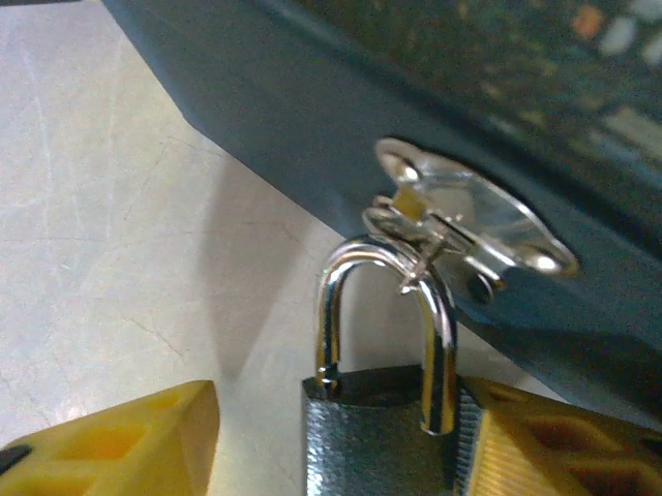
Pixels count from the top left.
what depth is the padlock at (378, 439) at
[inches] 3.0 in.
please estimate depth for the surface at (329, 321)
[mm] 82 mm.
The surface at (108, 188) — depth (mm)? 113 mm.
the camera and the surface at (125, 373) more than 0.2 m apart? No.
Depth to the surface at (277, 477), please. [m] 0.094 m.
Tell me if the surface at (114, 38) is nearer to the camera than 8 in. Yes.
